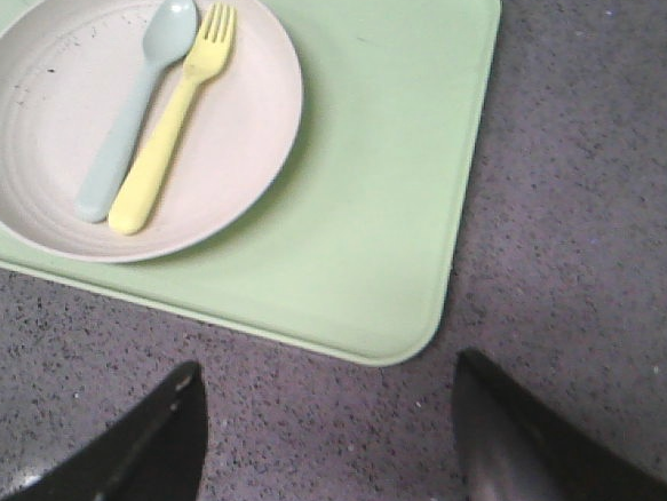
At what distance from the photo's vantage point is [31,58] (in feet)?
1.149

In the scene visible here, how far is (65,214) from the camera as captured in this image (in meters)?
0.318

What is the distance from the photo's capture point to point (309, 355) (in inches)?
11.72

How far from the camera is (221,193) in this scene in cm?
32.2

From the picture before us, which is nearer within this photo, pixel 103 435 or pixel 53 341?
pixel 103 435

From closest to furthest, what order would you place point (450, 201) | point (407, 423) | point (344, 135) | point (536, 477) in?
1. point (536, 477)
2. point (407, 423)
3. point (450, 201)
4. point (344, 135)

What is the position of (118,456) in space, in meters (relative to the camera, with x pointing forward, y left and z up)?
(0.078, 0.030, -0.028)

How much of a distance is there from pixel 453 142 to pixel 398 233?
6.8cm

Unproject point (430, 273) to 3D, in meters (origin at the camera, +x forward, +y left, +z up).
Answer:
(0.307, -0.053, -0.013)

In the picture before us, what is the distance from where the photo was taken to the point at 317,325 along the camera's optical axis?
298 mm

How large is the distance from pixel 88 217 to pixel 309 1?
203mm

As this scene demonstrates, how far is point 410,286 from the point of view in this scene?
1.007ft

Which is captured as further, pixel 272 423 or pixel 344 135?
pixel 344 135

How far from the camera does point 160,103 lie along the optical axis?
348 mm

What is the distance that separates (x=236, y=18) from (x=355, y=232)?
0.163 m

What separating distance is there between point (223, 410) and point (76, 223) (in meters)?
0.134

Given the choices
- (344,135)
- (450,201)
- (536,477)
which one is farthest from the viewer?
(344,135)

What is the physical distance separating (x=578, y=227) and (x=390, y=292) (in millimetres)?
113

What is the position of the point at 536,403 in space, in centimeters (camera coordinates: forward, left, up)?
(9.2, -3.3, -2.5)

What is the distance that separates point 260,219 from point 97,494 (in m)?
0.260

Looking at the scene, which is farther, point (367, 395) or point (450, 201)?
point (450, 201)

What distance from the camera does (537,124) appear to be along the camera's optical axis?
1.128 ft

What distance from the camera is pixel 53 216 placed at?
31.6 cm
